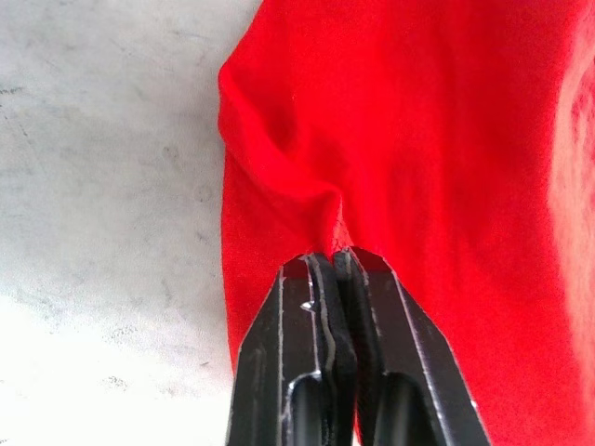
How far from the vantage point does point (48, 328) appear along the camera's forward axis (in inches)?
4.17

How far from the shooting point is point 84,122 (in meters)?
0.103

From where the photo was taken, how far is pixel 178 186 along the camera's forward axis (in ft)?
0.365

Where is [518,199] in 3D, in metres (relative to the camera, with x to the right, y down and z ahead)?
(0.075, -0.007, 0.121)

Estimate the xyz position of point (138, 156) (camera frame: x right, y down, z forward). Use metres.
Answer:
(-0.047, -0.019, 0.108)

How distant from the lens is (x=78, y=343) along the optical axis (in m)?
0.109

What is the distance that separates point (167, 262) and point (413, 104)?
9.5 centimetres

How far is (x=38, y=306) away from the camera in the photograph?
4.12 inches

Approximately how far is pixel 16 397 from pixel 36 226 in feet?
0.166

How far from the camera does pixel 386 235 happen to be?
119 millimetres

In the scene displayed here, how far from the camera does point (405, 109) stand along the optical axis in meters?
0.120

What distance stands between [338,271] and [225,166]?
49 millimetres

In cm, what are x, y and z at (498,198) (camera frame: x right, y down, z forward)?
(6.8, -0.8, 12.2)

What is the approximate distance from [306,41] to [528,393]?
14.3cm

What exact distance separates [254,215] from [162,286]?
3.7 centimetres

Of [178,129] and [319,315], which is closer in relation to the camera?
[319,315]

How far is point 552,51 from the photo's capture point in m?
0.114

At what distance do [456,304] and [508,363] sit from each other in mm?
30

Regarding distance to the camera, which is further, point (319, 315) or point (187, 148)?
point (187, 148)

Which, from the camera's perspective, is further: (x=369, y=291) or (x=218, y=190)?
(x=218, y=190)

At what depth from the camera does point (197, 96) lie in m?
0.109
